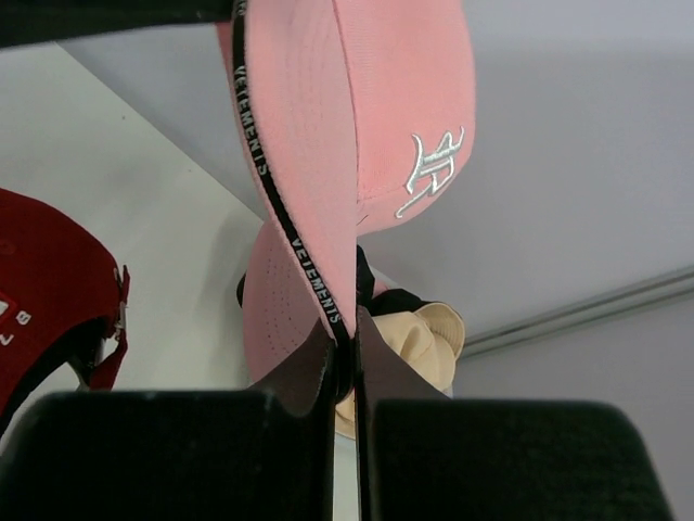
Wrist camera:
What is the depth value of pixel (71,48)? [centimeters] 54.7 cm
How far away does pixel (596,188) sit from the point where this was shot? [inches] 21.0 in
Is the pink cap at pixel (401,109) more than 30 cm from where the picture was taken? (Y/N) N
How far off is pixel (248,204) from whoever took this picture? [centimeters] 66.8 cm
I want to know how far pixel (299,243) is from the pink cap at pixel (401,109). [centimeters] 10.1 cm
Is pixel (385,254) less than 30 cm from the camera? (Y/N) N
